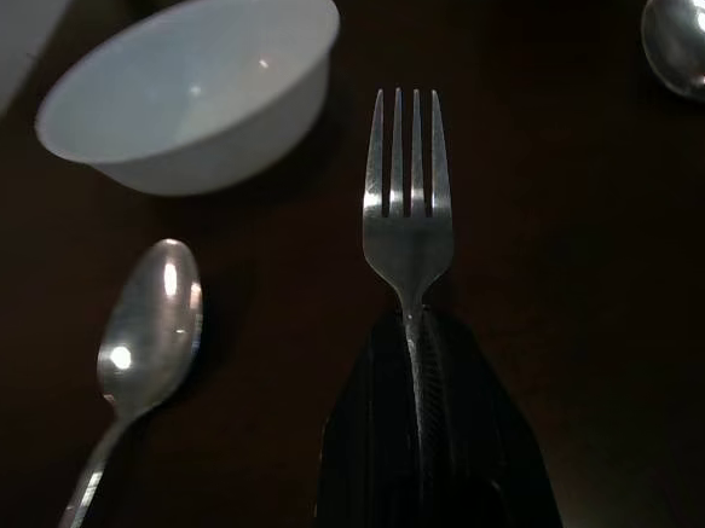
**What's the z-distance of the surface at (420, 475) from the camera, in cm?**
approximately 6.7 cm

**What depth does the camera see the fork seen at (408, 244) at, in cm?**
approximately 11.9 cm

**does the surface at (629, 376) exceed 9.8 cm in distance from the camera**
yes

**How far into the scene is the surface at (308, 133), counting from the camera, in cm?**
approximately 24.1 cm

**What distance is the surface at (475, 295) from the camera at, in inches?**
approximately 6.3 in

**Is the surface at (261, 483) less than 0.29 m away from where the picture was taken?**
yes

